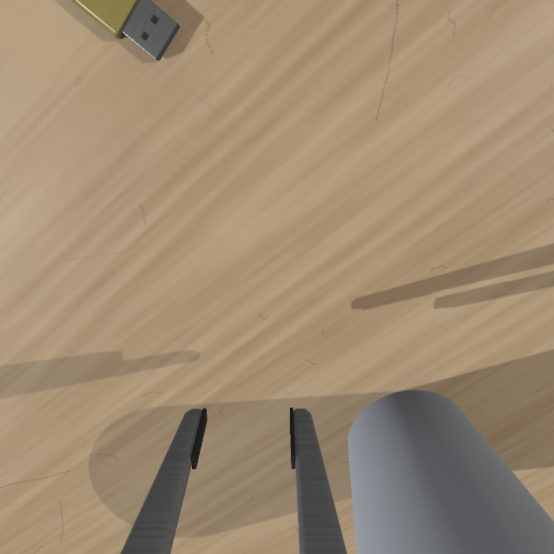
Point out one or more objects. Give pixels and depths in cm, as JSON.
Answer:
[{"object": "plug", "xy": [134, 22], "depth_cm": 11.7}]

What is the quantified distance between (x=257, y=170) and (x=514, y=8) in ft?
0.300

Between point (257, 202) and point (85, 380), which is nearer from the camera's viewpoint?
point (257, 202)

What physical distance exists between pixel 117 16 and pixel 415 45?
0.292 feet

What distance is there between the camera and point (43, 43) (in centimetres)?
12.4

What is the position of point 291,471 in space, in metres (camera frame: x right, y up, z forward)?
(0.007, -0.092, 0.190)

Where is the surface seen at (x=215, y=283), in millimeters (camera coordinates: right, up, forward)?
(-24, -2, 154)

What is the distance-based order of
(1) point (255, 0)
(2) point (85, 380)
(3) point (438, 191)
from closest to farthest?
(1) point (255, 0) → (3) point (438, 191) → (2) point (85, 380)

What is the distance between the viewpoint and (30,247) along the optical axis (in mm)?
148

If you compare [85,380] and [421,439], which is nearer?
[421,439]

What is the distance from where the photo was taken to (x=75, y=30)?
123 millimetres

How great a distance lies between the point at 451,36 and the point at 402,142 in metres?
0.033

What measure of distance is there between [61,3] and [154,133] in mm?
43

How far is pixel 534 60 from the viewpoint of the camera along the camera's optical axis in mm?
126

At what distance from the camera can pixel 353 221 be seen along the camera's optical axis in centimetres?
14.5

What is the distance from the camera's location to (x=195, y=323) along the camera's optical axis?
0.527ft

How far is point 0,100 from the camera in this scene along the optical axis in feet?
0.426

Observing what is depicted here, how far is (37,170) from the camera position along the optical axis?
0.138 m
